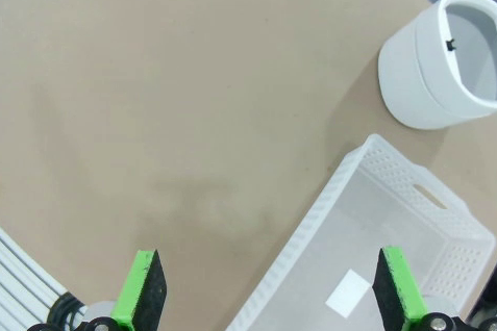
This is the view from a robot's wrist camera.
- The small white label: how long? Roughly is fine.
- End to end, the small white label spans about 5 centimeters.
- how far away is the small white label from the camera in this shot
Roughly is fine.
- The distance between the lens and the small white label is 43 centimeters.
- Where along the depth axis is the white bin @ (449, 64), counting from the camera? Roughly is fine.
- The camera's distance to the white bin @ (449, 64) comes out to 34 centimeters.
